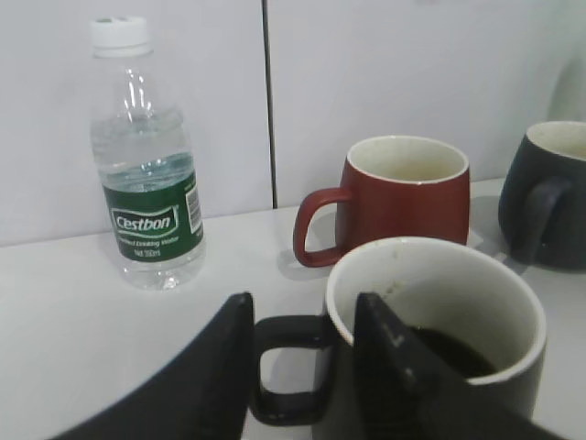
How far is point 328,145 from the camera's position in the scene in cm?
40.1

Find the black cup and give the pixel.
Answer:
(430, 340)

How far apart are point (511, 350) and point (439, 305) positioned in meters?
0.04

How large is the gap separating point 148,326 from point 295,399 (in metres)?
0.12

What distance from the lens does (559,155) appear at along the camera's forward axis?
0.29m

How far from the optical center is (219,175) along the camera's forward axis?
0.39 metres

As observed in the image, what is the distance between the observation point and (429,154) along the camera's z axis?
320 mm

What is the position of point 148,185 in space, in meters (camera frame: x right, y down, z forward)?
(-0.089, -0.012, 0.277)

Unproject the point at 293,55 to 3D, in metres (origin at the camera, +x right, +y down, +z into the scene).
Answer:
(0.000, -0.117, 0.356)

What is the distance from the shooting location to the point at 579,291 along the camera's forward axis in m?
0.30

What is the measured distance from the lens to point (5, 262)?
34.8 centimetres

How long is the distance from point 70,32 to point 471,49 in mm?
316

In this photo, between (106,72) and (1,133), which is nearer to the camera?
(106,72)

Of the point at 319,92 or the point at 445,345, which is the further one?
the point at 319,92

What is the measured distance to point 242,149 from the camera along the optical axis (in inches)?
15.02

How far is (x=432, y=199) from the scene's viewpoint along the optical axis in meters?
0.27

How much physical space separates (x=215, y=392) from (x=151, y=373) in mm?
199

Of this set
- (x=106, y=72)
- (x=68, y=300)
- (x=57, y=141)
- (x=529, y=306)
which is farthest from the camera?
(x=57, y=141)
